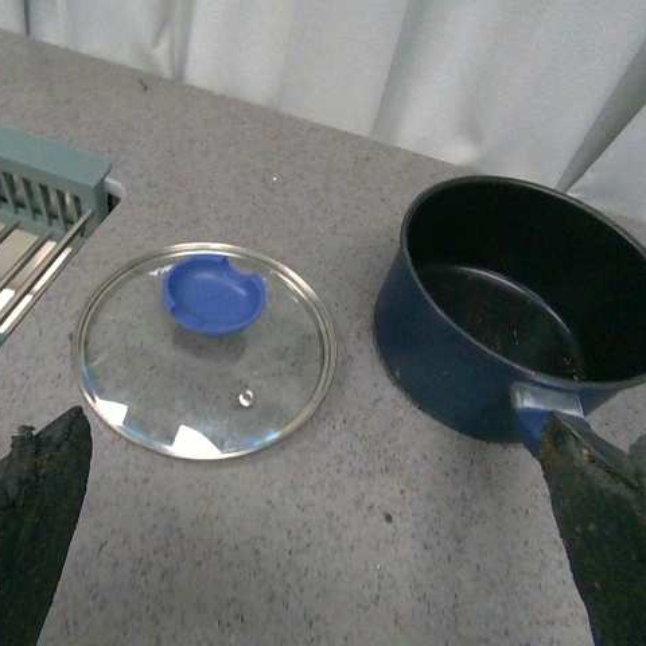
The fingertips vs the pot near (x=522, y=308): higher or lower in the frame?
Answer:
In the frame, the fingertips appear lower than the pot near (x=522, y=308).
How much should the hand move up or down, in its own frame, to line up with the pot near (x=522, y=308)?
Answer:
The up/down offset of the pot near (x=522, y=308) from the tool axis, in gripper coordinates, is 12.5 cm down.
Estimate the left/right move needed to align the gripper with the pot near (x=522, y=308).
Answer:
19.3 cm to the right to line up with the pot near (x=522, y=308).
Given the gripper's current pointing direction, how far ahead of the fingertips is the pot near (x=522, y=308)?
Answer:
Estimated 28.9 cm.
